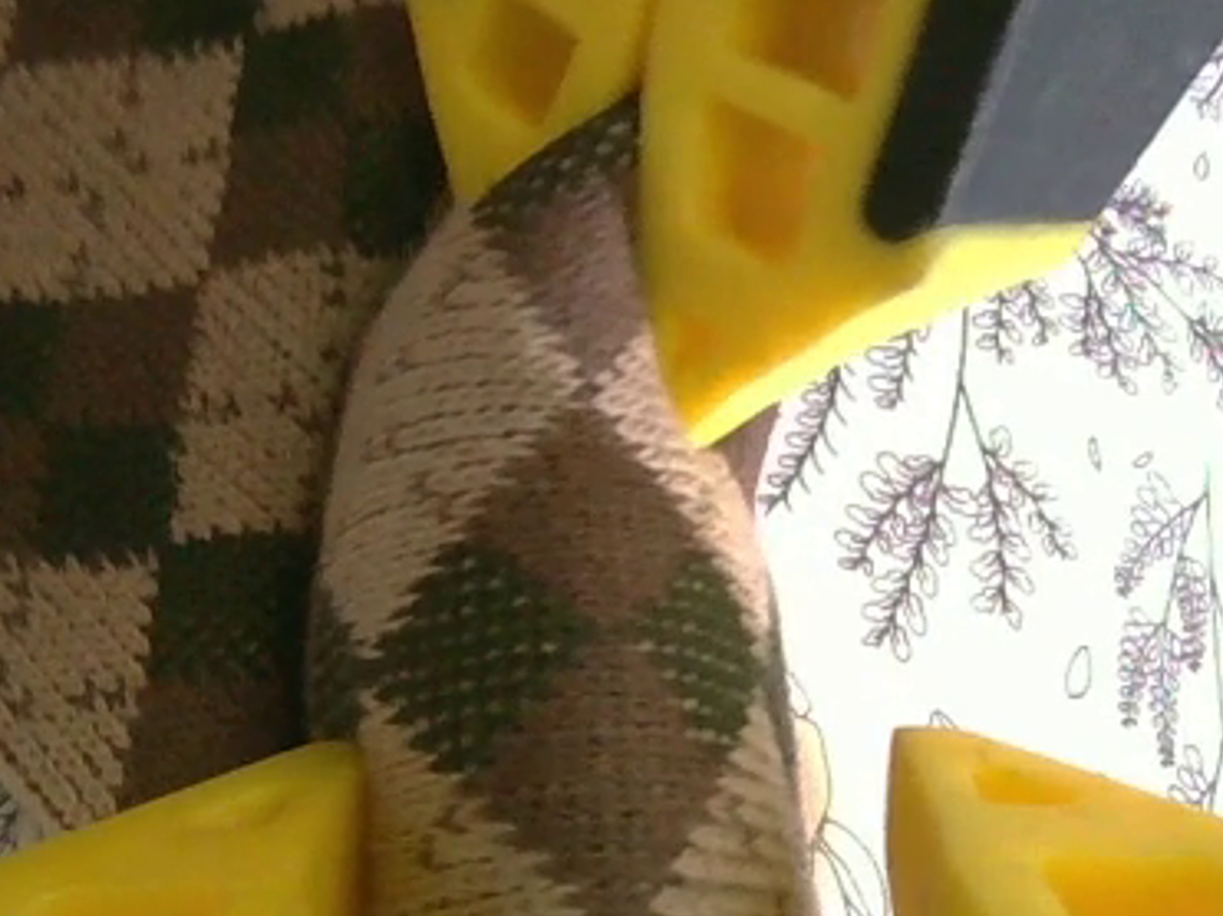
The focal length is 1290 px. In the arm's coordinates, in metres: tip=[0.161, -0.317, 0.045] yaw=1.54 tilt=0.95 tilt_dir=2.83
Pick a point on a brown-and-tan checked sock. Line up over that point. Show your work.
Brown-and-tan checked sock: at (8, 169)
Going straight down, the gripper lands at: (632, 801)
Error right in the image: about -0.054 m
Error up in the image: about 0.057 m
Image right, in the arm's axes = (cos(yaw), sin(yaw)) = (cos(1.54), sin(1.54)) = (0.031, 1.000)
Image up, in the arm's axes = (-sin(yaw), cos(yaw)) = (-1.000, 0.031)
Move = error right * image right + error up * image up = -0.054 * (0.031, 1.000) + 0.057 * (-1.000, 0.031) = (-0.059, -0.052) m
Goal = tip + move = (0.161, -0.317) + (-0.059, -0.052) = (0.102, -0.369) m
Distance to move = sqrt((-0.059)^2 + (-0.052)^2) = 0.079 m
Lined up to begin with (within 0.02 m)? 0.079 >= 0.02, so no
